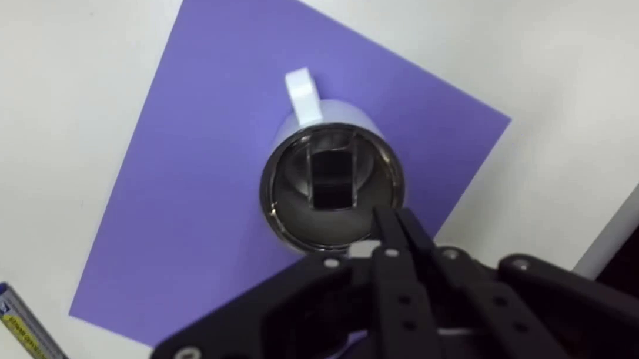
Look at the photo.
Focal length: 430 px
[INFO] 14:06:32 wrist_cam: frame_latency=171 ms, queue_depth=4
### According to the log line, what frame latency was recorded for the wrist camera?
The recorded frame latency was 171 ms.

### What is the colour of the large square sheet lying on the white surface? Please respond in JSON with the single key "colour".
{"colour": "purple"}

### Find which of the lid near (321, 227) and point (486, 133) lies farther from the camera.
Point (486, 133).

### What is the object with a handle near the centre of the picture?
A mug with a lid

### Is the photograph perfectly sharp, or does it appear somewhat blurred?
The photograph appears somewhat blurred.

